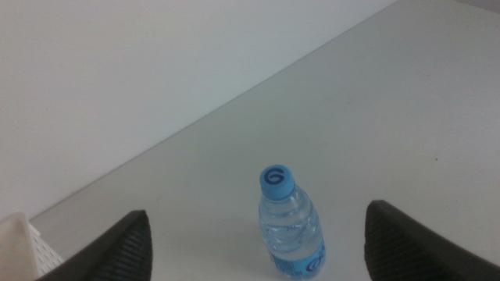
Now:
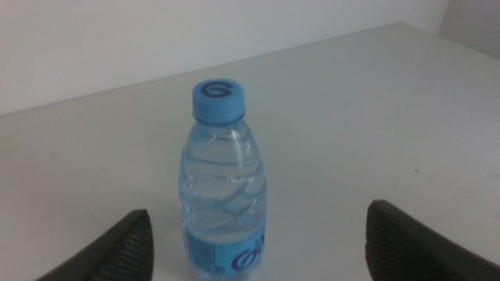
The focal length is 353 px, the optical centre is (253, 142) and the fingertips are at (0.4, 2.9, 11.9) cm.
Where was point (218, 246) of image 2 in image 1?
[295, 262]
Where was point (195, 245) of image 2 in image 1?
[280, 262]
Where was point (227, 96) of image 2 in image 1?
[282, 181]
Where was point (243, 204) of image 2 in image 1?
[307, 235]
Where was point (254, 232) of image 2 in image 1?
[316, 248]
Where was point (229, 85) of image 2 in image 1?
[281, 170]
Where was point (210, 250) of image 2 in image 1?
[290, 264]
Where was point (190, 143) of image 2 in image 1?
[264, 209]
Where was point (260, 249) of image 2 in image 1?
[323, 254]
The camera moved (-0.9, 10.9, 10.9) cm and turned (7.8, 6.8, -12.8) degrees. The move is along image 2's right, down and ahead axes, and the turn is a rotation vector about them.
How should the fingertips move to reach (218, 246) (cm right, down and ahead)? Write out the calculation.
In image 1: (295, 262)
Lens distortion: small
With the camera's turn undone = (295, 262) rotated by (-7.8, -6.8, 12.8) degrees = (220, 320)
Parallax in y = 320 − 246 = 74 px
Pixels from centre = 320 − 142 = 178 px
Depth = (focal length × move down − pixels from centre × move ahead) ÷ parallax = (353 × 10.9 − 178 × 10.9) ÷ 74 = (3847.7 − 1940.2) ÷ 74 = 1907.5 ÷ 74 = 25.8 cm
Right of the camera = (x − centre x) × depth ÷ focal length = (218 − 253) × 25.8 ÷ 353 = -2.6 cm
Down from the camera = (y − centre y) × depth ÷ focal length = (246 − 142) × 25.8 ÷ 353 = 7.6 cm
Offset = (right, down, depth) − fingertips = (-2.6, 7.6, 25.8) − (0.4, 2.9, 11.9) = (-3.0, 4.7, 13.9) cm
Between the fingers? no
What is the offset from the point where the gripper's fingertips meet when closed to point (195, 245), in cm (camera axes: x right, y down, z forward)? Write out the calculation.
In image 1: (280, 262)
Lens distortion: small
With the camera's turn undone = (280, 262) rotated by (-7.8, -6.8, 12.8) degrees = (204, 317)
Parallax in y = 317 − 245 = 72 px
Pixels from centre = 317 − 142 = 175 px
Depth = (focal length × move down − pixels from centre × move ahead) ÷ parallax = (353 × 10.9 − 175 × 10.9) ÷ 72 = (3847.7 − 1907.5) ÷ 72 = 1940.2 ÷ 72 = 26.9 cm
Right of the camera = (x − centre x) × depth ÷ focal length = (195 − 253) × 26.9 ÷ 353 = -4.4 cm
Down from the camera = (y − centre y) × depth ÷ focal length = (245 − 142) × 26.9 ÷ 353 = 7.8 cm
Offset = (right, down, depth) − fingertips = (-4.4, 7.8, 26.9) − (0.4, 2.9, 11.9) = (-4.8, 4.9, 15.0) cm
Between the fingers? no
